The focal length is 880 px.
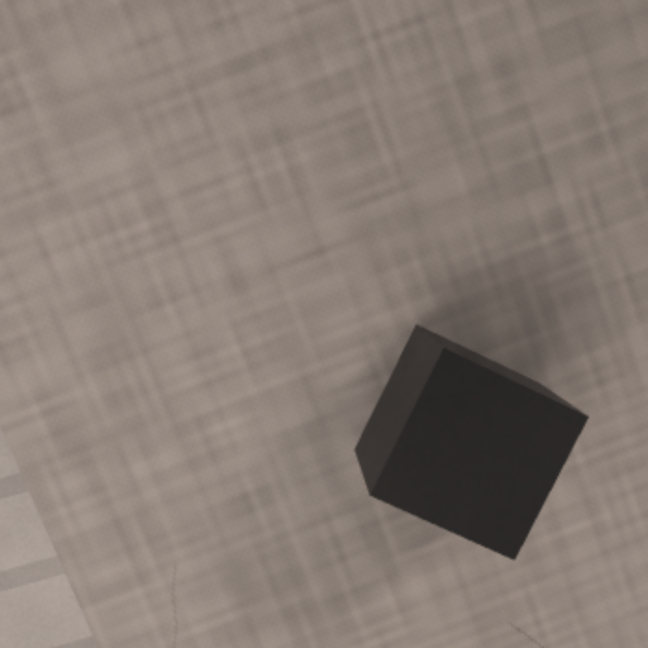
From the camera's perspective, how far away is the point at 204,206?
0.22m

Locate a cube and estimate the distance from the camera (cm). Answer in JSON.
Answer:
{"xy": [467, 443], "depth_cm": 19.4}

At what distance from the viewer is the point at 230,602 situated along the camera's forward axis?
23.4 centimetres

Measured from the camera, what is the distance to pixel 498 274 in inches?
8.90

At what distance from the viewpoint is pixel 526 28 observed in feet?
0.71

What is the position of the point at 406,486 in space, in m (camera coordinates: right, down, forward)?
(0.018, 0.036, 0.194)

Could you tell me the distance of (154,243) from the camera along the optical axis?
0.721 ft

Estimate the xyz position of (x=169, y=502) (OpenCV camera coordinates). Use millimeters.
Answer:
(-40, 46, 229)

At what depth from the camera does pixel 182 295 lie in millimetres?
222

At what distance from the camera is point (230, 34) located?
8.41 inches

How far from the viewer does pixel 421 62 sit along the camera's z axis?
217mm
